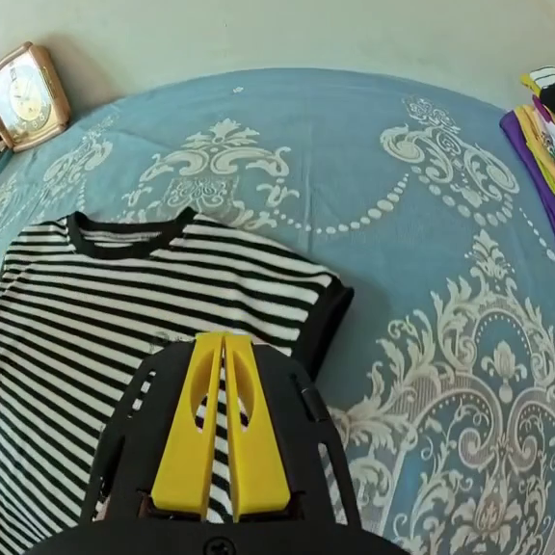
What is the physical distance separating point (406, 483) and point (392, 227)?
21.4 cm

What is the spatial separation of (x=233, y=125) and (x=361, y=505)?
0.458m

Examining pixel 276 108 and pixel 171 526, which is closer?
pixel 171 526

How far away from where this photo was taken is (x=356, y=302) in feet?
0.709

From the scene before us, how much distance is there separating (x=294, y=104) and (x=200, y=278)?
329mm

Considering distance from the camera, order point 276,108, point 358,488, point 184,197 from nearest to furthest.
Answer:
point 358,488, point 184,197, point 276,108

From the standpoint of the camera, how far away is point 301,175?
30.3 centimetres

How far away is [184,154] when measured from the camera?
352 millimetres

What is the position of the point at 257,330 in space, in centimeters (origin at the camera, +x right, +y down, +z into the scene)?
(-1.5, 4.0, 20.3)

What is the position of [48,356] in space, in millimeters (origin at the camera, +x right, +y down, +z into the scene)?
(-242, 73, 208)

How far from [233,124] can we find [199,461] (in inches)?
16.71

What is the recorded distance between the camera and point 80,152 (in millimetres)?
437

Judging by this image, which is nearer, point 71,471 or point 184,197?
point 71,471

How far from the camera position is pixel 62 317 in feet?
0.763

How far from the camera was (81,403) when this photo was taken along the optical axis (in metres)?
0.180

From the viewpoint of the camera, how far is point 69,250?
283mm

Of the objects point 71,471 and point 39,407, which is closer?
point 71,471

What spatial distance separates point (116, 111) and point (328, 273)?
62.8 centimetres

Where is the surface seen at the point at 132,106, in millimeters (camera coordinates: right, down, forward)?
(-290, -401, 494)

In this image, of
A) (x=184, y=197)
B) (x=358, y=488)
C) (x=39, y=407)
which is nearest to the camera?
(x=358, y=488)

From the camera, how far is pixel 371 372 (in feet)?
0.611

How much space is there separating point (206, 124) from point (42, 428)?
459mm

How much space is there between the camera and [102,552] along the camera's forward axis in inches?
0.97
